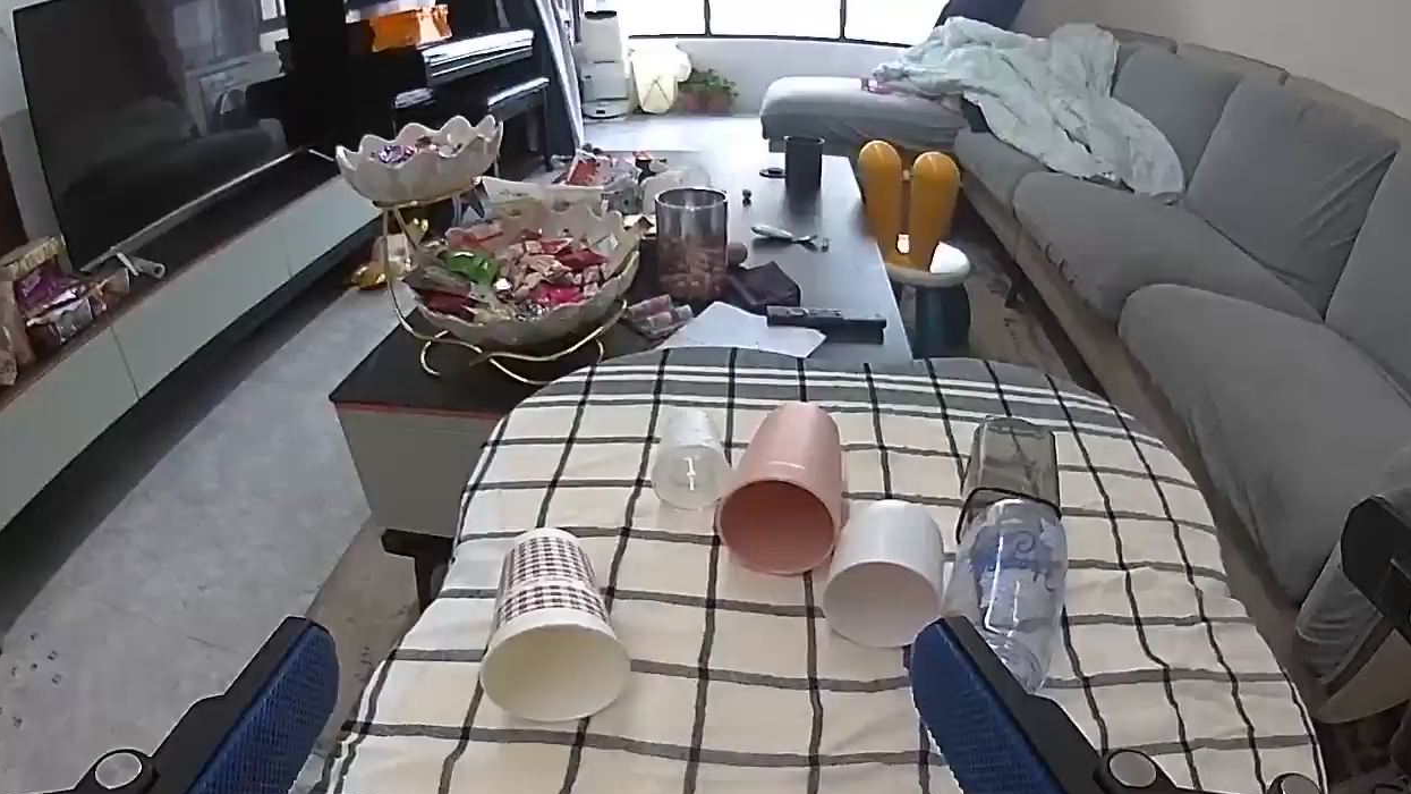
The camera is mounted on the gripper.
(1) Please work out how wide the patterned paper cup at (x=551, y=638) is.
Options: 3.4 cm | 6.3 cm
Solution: 6.3 cm
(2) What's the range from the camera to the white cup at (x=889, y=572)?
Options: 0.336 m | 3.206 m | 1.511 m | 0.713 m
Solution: 0.336 m
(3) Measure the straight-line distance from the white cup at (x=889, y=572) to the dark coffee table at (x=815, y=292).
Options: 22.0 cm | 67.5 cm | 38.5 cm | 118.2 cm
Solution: 67.5 cm
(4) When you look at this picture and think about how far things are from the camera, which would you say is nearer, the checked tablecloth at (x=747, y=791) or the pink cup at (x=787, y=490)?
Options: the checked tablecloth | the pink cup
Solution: the checked tablecloth
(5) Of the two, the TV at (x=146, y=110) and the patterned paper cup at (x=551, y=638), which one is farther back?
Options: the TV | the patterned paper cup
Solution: the TV
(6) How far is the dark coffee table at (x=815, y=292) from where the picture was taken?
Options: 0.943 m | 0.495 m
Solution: 0.943 m
